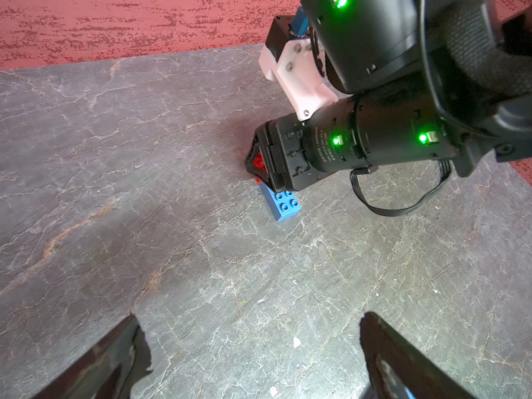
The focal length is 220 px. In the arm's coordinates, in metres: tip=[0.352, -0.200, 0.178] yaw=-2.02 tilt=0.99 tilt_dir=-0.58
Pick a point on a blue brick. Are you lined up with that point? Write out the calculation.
Blue brick: at (282, 205)
Going straight down, the gripper lands at: (218, 329)
Error right in the picture ≈ 0.072 m
Error up in the picture ≈ 0.132 m
Picture right, in the arm's axes = (cos(yaw), sin(yaw)) = (cos(-2.02), sin(-2.02)) = (-0.434, -0.901)
Picture up, in the arm's axes = (-sin(yaw), cos(yaw)) = (0.901, -0.434)
Move = error right · picture right + error up · picture up = 0.072 · (-0.434, -0.901) + 0.132 · (0.901, -0.434) = (0.088, -0.122) m
Target = tip + move = (0.352, -0.200) + (0.088, -0.122) = (0.440, -0.322) m
Length of the move = √(0.088² + (-0.122)²) = 0.150 m
Lined up (within 0.02 m)? 0.150 ≥ 0.02, so no
